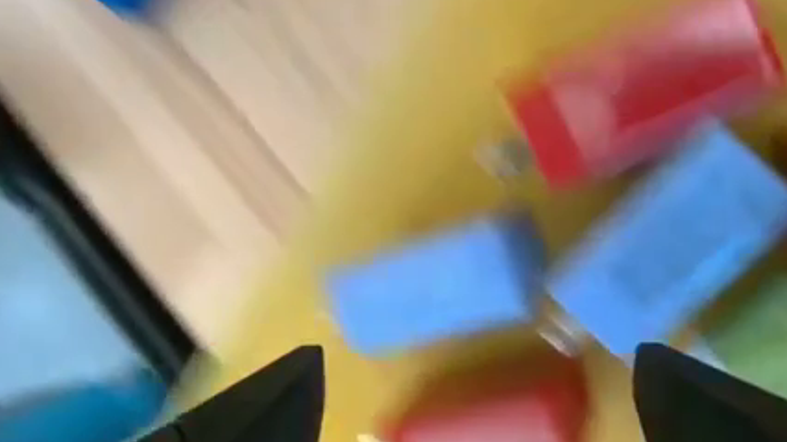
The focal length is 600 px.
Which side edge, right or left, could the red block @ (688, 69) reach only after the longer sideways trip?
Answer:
left
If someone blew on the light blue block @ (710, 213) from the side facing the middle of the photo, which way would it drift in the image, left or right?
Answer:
right
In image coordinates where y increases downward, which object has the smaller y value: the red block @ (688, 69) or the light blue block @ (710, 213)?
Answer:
the red block
